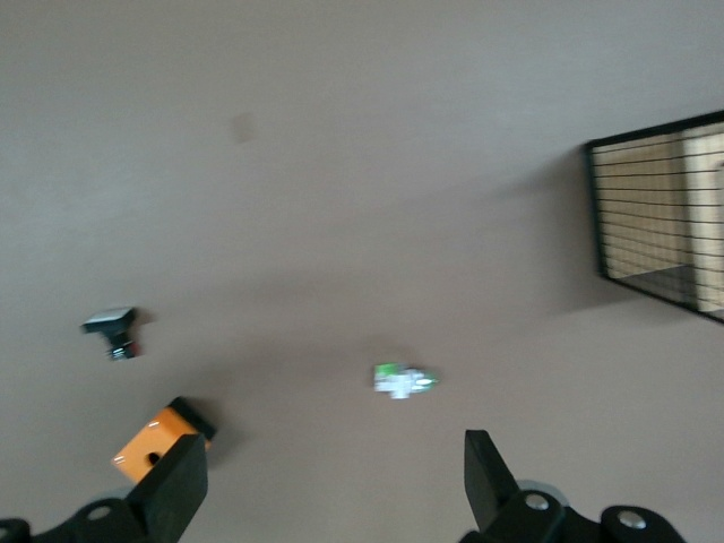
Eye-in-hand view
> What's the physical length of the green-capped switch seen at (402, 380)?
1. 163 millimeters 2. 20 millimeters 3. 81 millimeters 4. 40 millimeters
3
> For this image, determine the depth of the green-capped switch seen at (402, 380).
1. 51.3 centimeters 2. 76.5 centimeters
1
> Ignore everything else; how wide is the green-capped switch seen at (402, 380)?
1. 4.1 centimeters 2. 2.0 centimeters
1
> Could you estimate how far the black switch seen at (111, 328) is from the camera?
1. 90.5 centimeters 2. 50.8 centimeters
2
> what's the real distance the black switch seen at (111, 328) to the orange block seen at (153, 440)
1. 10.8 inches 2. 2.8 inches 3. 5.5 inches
3
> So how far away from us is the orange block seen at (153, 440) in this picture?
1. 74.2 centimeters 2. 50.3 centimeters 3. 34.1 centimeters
2
